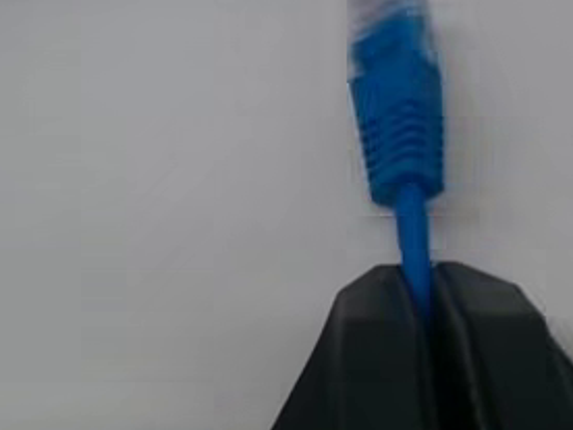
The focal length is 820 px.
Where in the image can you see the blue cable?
(399, 125)

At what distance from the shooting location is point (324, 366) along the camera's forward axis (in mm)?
79

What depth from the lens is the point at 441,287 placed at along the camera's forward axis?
87 mm

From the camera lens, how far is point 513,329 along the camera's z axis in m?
0.072

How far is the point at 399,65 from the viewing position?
108 millimetres

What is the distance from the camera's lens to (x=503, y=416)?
0.064 m

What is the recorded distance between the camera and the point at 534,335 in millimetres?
71
